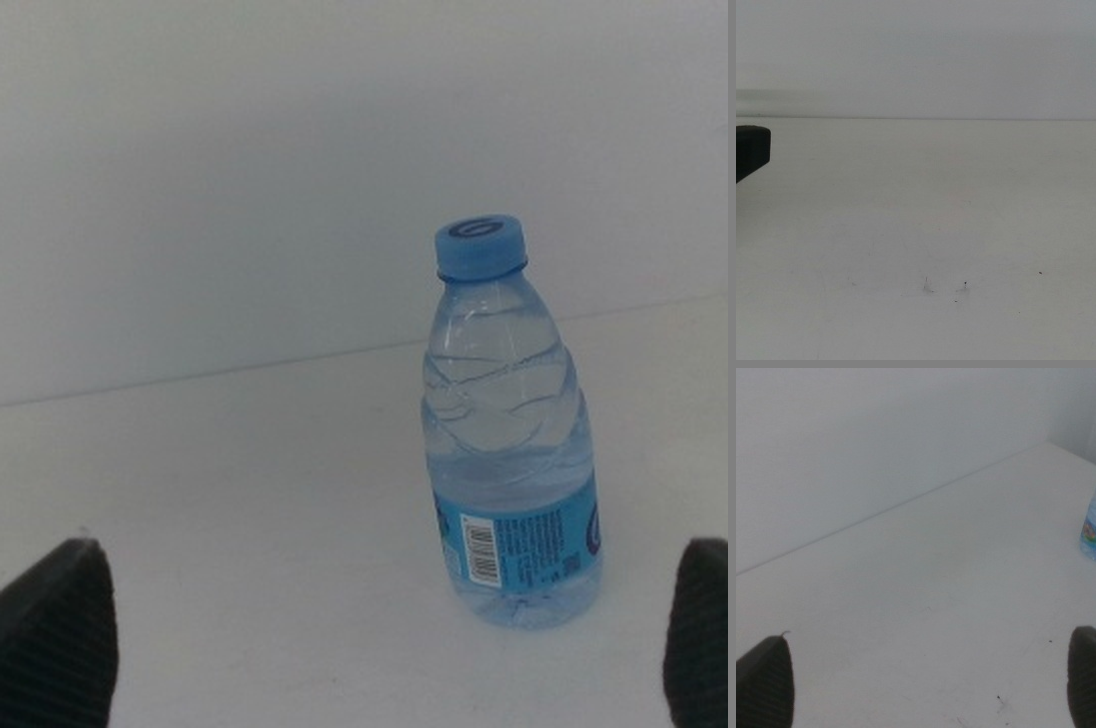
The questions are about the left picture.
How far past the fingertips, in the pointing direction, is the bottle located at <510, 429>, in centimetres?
Around 20.4 centimetres forward.
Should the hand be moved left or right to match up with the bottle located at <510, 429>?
For the bottle located at <510, 429>, it's right.
